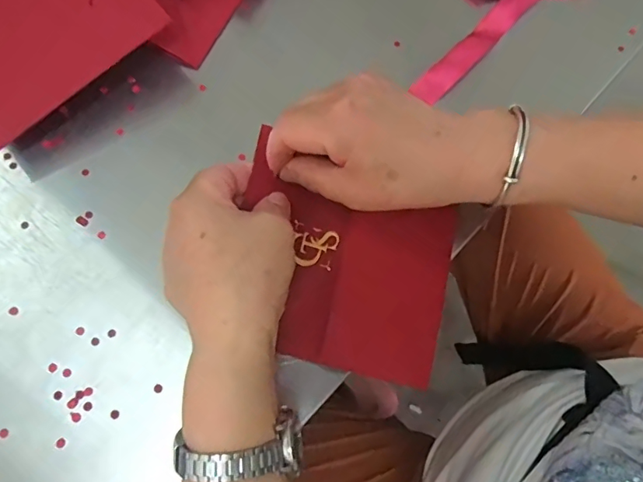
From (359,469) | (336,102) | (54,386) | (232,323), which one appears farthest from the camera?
(359,469)

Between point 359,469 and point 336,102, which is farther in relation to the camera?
point 359,469

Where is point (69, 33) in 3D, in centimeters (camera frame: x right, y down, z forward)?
(-16.3, -13.4, 31.2)

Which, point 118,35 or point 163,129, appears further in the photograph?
point 163,129

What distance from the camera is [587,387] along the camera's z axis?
34.0cm

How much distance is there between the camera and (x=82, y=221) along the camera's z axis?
1.035ft

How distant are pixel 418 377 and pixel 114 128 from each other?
26.3cm

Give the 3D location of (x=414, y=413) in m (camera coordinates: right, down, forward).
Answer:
(0.199, 0.368, 1.028)

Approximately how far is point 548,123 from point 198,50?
0.24 meters

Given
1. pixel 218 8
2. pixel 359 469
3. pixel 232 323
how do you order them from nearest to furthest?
1. pixel 232 323
2. pixel 218 8
3. pixel 359 469

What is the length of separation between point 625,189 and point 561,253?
23.3 cm

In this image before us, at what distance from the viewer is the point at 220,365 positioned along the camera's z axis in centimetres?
21.4

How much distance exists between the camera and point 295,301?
0.30 metres

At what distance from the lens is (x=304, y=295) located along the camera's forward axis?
0.995 ft

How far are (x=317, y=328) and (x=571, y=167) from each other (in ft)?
0.56

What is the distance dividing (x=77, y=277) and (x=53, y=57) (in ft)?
0.47

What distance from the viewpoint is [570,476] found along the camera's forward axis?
0.856 ft

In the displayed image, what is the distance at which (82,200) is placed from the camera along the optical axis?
0.32 metres

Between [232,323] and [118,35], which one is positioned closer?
[232,323]

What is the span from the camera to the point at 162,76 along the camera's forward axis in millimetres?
352

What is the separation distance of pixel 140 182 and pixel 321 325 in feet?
0.53

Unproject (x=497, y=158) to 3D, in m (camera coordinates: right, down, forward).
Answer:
(0.094, -0.044, 0.257)

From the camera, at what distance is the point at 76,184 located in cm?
32.2
